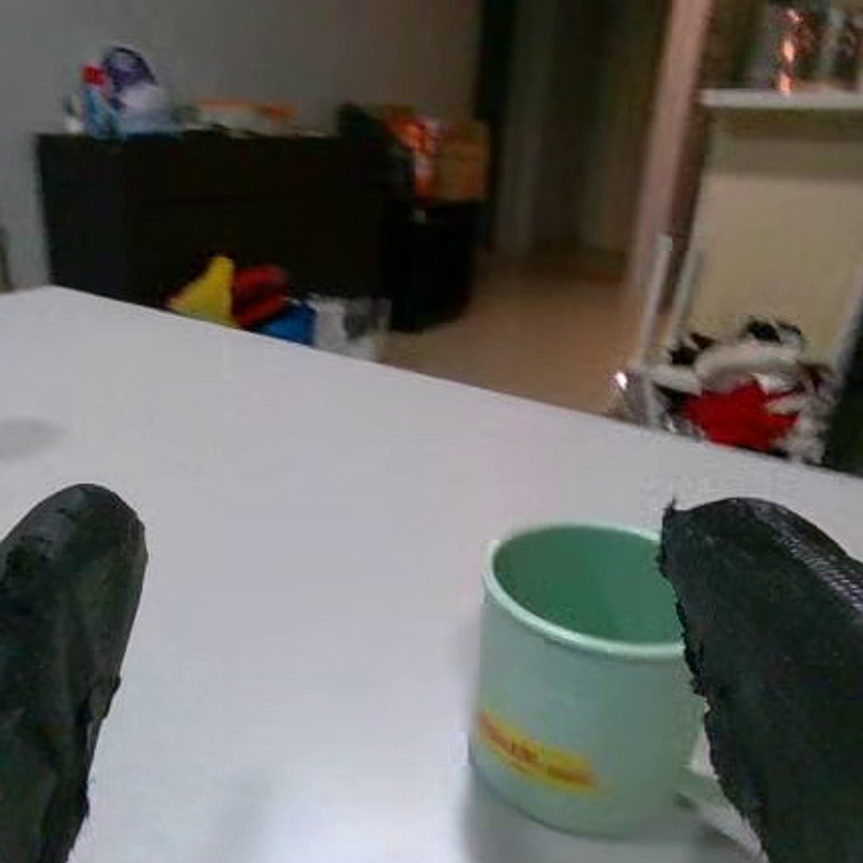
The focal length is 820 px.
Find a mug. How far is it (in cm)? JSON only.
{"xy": [593, 679], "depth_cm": 23.3}
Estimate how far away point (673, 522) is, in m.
0.10
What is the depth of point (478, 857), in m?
0.26
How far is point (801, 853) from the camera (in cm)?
7.6
